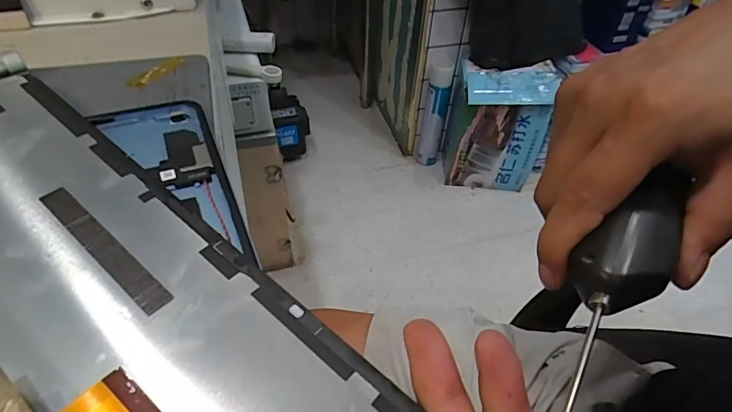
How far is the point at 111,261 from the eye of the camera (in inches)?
6.33

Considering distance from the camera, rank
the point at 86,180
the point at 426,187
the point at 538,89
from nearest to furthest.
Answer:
the point at 86,180
the point at 538,89
the point at 426,187

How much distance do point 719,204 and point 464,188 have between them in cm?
126.2

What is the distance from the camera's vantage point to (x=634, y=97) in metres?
0.172

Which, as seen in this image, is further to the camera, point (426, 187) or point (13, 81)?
point (426, 187)

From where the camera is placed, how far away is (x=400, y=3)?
1358mm

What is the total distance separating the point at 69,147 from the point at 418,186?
4.164ft

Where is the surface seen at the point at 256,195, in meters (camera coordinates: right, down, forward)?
(-0.234, -0.023, 0.942)

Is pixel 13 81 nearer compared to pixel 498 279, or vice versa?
pixel 13 81

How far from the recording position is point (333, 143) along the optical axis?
5.133 feet

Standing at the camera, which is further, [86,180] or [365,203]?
[365,203]

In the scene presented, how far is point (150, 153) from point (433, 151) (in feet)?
4.293

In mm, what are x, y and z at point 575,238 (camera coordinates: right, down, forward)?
(84, 13, 177)

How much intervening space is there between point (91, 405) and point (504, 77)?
120.5cm

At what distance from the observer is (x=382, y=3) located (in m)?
1.541

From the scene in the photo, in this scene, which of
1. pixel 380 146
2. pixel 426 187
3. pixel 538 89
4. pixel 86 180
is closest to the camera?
pixel 86 180

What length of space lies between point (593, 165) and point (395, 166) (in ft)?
4.335

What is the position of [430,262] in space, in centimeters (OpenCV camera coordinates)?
(17.6, 15.4, 120.7)

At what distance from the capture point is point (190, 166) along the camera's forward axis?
0.209 meters

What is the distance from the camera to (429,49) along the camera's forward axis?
4.184 feet

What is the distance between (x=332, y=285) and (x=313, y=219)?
0.253 m

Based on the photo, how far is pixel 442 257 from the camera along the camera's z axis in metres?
1.222

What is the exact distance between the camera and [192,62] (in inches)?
11.20
